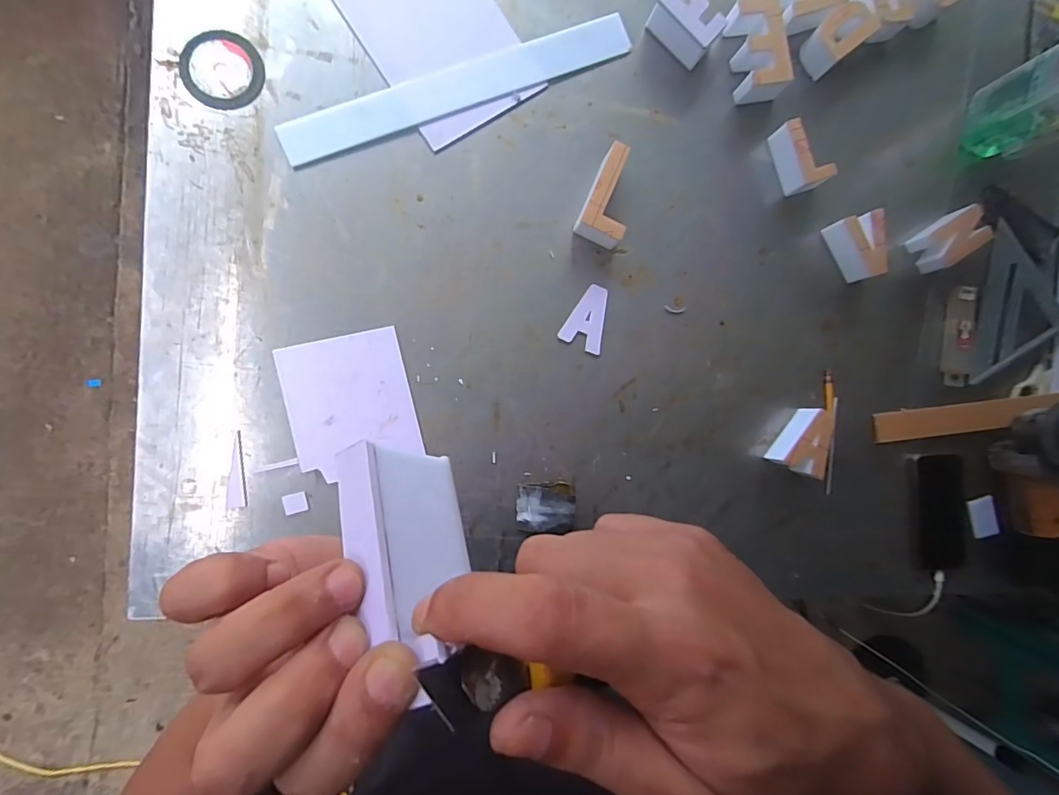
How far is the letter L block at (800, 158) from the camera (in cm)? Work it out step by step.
Edges: (777, 128), (814, 188)
Physical size: about 9.4 cm
Apparent size = sqrt((814 - 777)^2 + (188 - 128)^2) = 70 px
Focal length: about 490 px
Depth = focal length * physical size / apparent size = 490 * 9.4 / 70 = 65.8 cm
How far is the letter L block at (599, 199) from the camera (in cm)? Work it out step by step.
Edges: (629, 147), (588, 240)
Physical size: about 12.7 cm
Apparent size = sqrt((629 - 588)^2 + (240 - 147)^2) = 102 px
Depth = focal length * physical size / apparent size = 490 * 12.7 / 102 = 61.0 cm
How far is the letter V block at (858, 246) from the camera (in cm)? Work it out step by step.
Edges: (821, 235), (884, 217)
Physical size: about 9.0 cm
Apparent size = sqrt((884 - 821)^2 + (235 - 217)^2) = 66 px
Depth = focal length * physical size / apparent size = 490 * 9.0 / 66 = 66.8 cm
